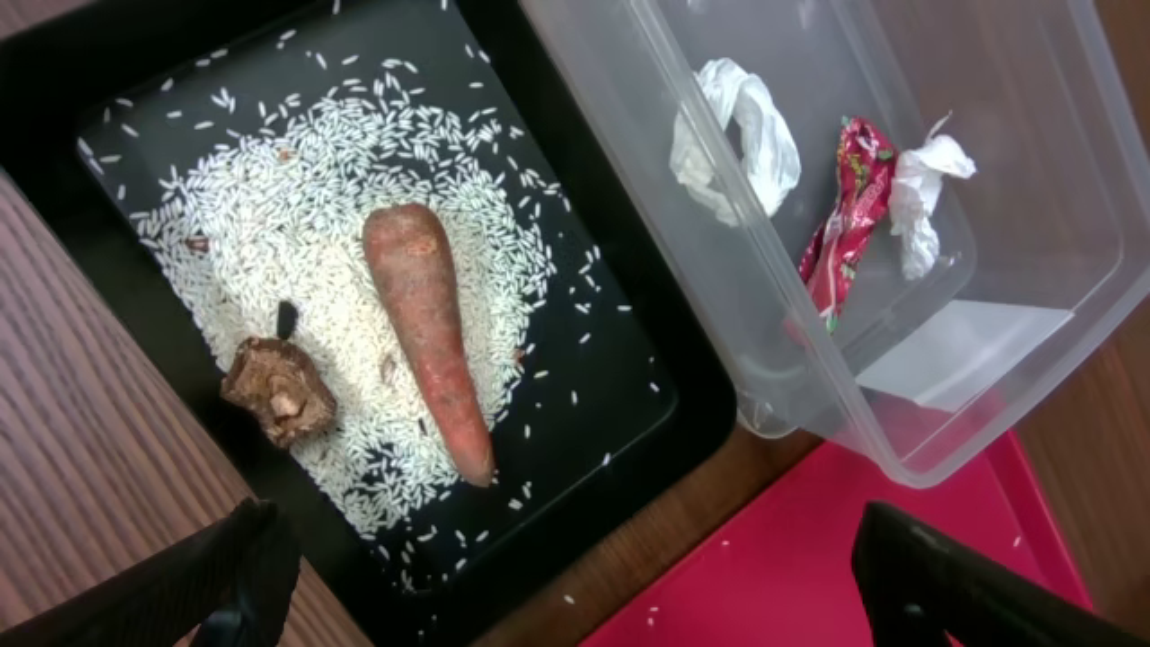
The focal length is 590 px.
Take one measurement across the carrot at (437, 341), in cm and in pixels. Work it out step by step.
Physical size ~ 12.5 cm
Opposite edges: (393, 207), (485, 485)
Size in pixels = sqrt((485 - 393)**2 + (485 - 207)**2) = 293 px
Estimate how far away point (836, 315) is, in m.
0.302
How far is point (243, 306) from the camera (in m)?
0.240
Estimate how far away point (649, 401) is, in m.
0.298
